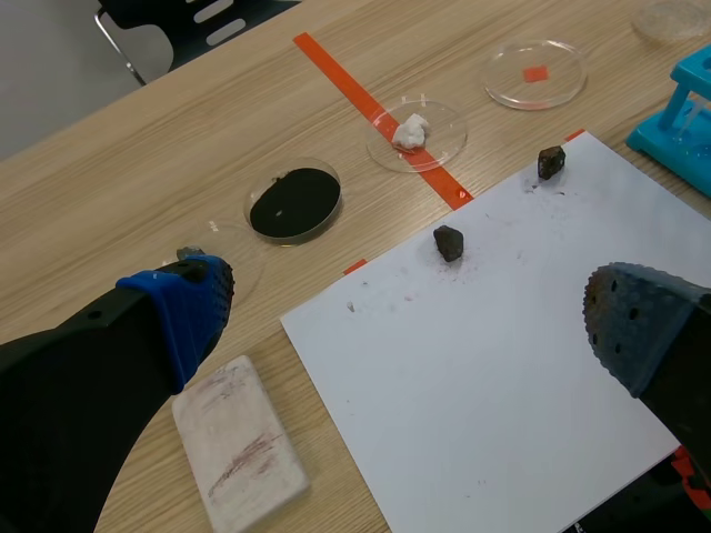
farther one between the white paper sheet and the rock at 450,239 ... rock
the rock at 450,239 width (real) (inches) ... 0.8
